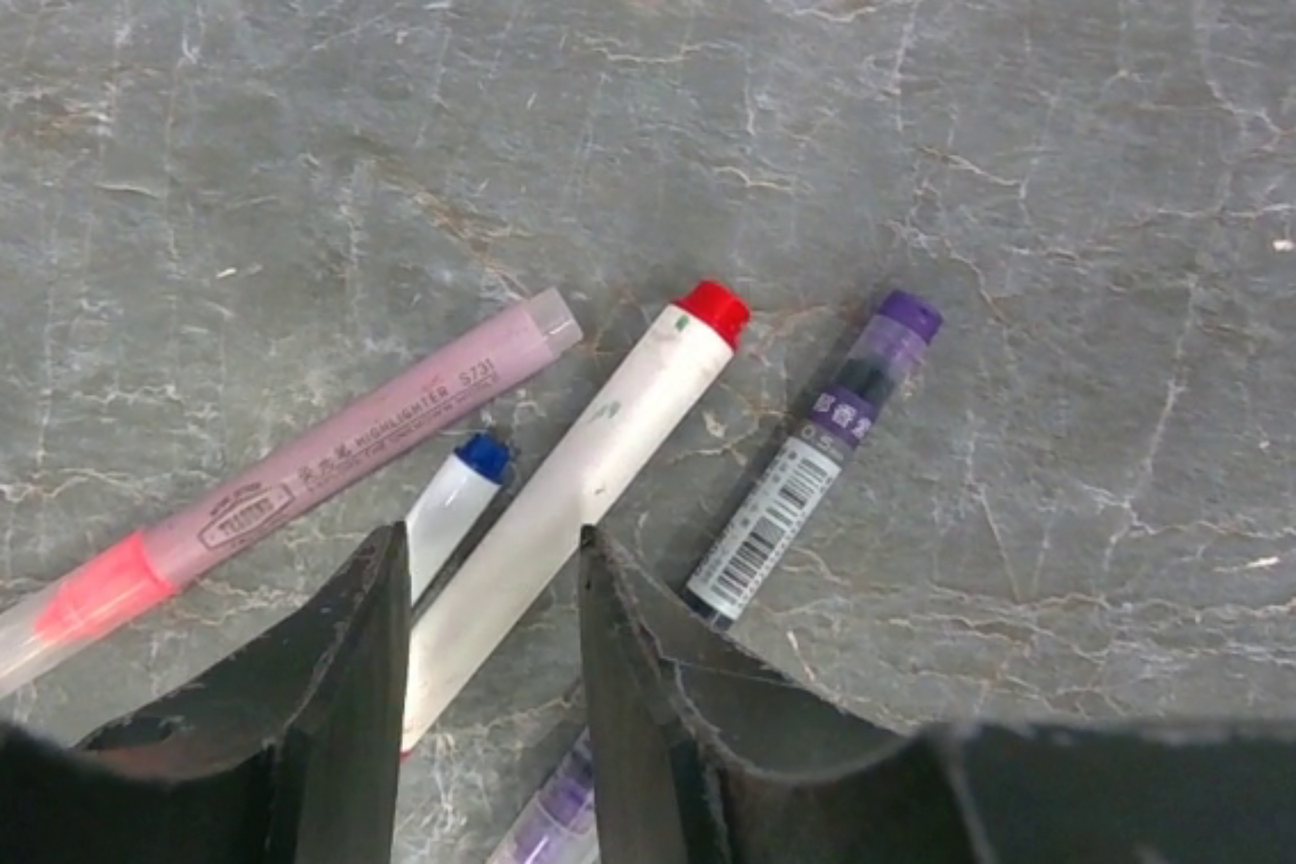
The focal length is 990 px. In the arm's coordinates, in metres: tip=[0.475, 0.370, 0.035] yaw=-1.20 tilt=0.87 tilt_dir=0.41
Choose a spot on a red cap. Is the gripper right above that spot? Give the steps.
Red cap: pixel (707, 302)
Spot straight below the gripper: (498, 533)
Gap right in the image ~ 0.033 m
Gap up in the image ~ 0.038 m
Image right, in the arm's axes = (cos(yaw), sin(yaw)) = (cos(-1.20), sin(-1.20)) = (0.362, -0.932)
Image up, in the arm's axes = (-sin(yaw), cos(yaw)) = (0.932, 0.362)
Move = gap right * image right + gap up * image up = 0.033 * (0.362, -0.932) + 0.038 * (0.932, 0.362) = (0.047, -0.017) m
New position = tip + move = (0.475, 0.370) + (0.047, -0.017) = (0.522, 0.353) m
Length of the move = sqrt(0.047**2 + (-0.017)**2) = 0.050 m
Lined up (within 0.02 m)? 0.050 >= 0.02, so no
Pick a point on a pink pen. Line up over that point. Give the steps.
Pink pen: pixel (492, 360)
Spot straight below the gripper: (498, 533)
Gap right in the image ~ -0.001 m
Gap up in the image ~ 0.028 m
Image right, in the arm's axes = (cos(yaw), sin(yaw)) = (cos(-1.20), sin(-1.20)) = (0.362, -0.932)
Image up, in the arm's axes = (-sin(yaw), cos(yaw)) = (0.932, 0.362)
Move = gap right * image right + gap up * image up = -0.001 * (0.362, -0.932) + 0.028 * (0.932, 0.362) = (0.026, 0.011) m
New position = tip + move = (0.475, 0.370) + (0.026, 0.011) = (0.501, 0.381) m
Length of the move = sqrt(0.026**2 + 0.011**2) = 0.028 m
Lined up already (within 0.02 m)? 0.028 >= 0.02, so no
